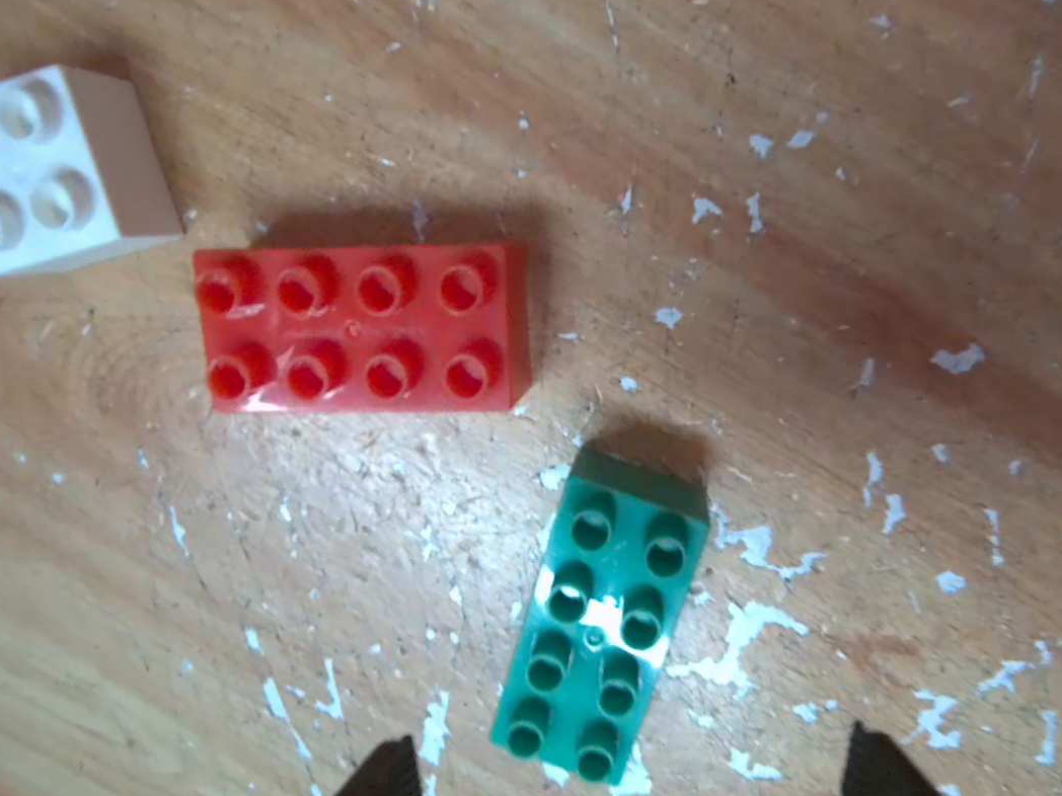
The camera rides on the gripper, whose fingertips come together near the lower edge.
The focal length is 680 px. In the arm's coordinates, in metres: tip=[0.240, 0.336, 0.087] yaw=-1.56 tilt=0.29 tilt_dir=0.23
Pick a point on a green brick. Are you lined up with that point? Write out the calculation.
Green brick: pixel (605, 627)
Spot straight below the gripper: (650, 605)
Error right in the picture ≈ -0.010 m
Error up in the picture ≈ -0.007 m
Picture right, in the arm's axes = (cos(yaw), sin(yaw)) = (cos(-1.56), sin(-1.56)) = (0.011, -1.000)
Picture up, in the arm's axes = (-sin(yaw), cos(yaw)) = (1.000, 0.011)
Move = error right * picture right + error up * picture up = -0.010 * (0.011, -1.000) + (-0.007) * (1.000, 0.011) = (-0.007, 0.010) m
Target = tip + move = (0.240, 0.336) + (-0.007, 0.010) = (0.233, 0.346) m
Distance to move = sqrt((-0.007)^2 + 0.010^2) = 0.012 m
Lined up (within 0.02 m)? 0.012 < 0.02, so yes
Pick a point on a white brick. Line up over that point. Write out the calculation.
White brick: pixel (44, 167)
Spot straight below the gripper: (650, 605)
Error right in the picture ≈ -0.120 m
Error up in the picture ≈ 0.081 m
Picture right, in the arm's axes = (cos(yaw), sin(yaw)) = (cos(-1.56), sin(-1.56)) = (0.011, -1.000)
Picture up, in the arm's axes = (-sin(yaw), cos(yaw)) = (1.000, 0.011)
Move = error right * picture right + error up * picture up = -0.120 * (0.011, -1.000) + 0.081 * (1.000, 0.011) = (0.080, 0.121) m
Target = tip + move = (0.240, 0.336) + (0.080, 0.121) = (0.320, 0.457) m
Distance to move = sqrt(0.080^2 + 0.121^2) = 0.145 m
Lined up before moving (within 0.02 m)? 0.145 >= 0.02, so no
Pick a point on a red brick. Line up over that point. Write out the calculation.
Red brick: pixel (365, 332)
Spot straight below the gripper: (650, 605)
Error right in the picture ≈ -0.057 m
Error up in the picture ≈ 0.052 m
Picture right, in the arm's axes = (cos(yaw), sin(yaw)) = (cos(-1.56), sin(-1.56)) = (0.011, -1.000)
Picture up, in the arm's axes = (-sin(yaw), cos(yaw)) = (1.000, 0.011)
Move = error right * picture right + error up * picture up = -0.057 * (0.011, -1.000) + 0.052 * (1.000, 0.011) = (0.051, 0.058) m
Target = tip + move = (0.240, 0.336) + (0.051, 0.058) = (0.291, 0.394) m
Distance to move = sqrt(0.051^2 + 0.058^2) = 0.077 m
Lined up before moving (within 0.02 m)? 0.077 >= 0.02, so no
